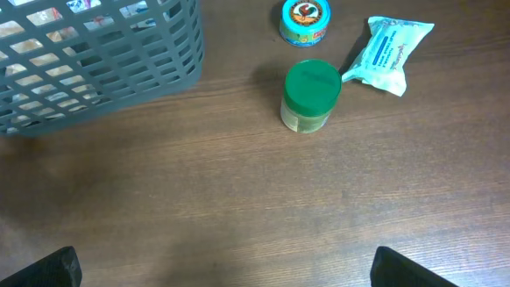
If the white-green packet @ (398, 34) and the green-lidded jar were accidentally swapped, on which side of the green-lidded jar would the white-green packet @ (398, 34) then be, left or right?
left
In a Cartesian frame with y pointing up over the image, would subtracting the y of the white-green packet @ (398, 34) from the y of the green-lidded jar give a negative or positive number?
negative
Sweeping across the image from its right edge, which of the green-lidded jar or the white-green packet @ (398, 34) would the gripper draw level with first?
the white-green packet
Sliding a ruler held flat across the picture from its bottom edge upward, which of the green-lidded jar or the white-green packet @ (398, 34) does the ruler reach first?
the green-lidded jar
